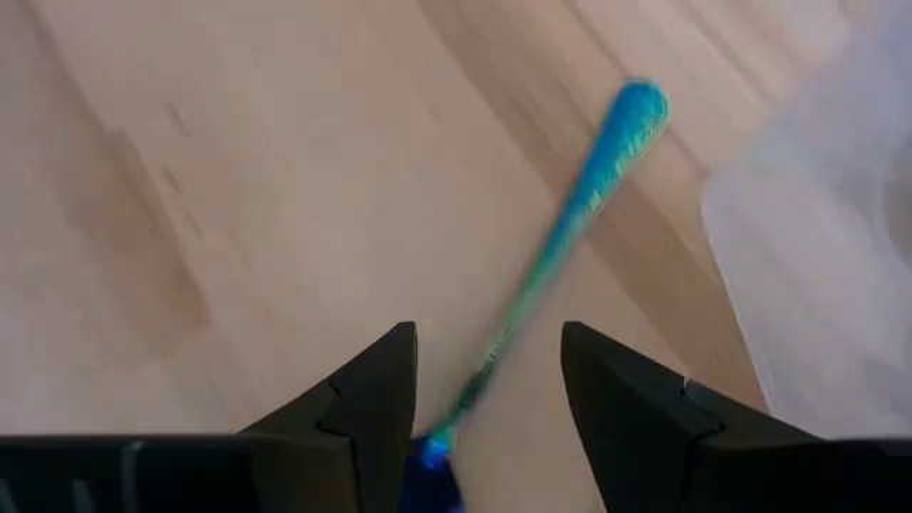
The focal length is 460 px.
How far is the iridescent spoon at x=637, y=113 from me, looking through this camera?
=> 16.4 cm
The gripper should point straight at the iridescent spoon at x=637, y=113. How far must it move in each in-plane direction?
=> right by 5.5 cm, then up by 4.7 cm
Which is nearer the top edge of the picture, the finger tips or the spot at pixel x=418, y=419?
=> the finger tips
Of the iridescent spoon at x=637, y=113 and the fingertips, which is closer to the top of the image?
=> the iridescent spoon at x=637, y=113
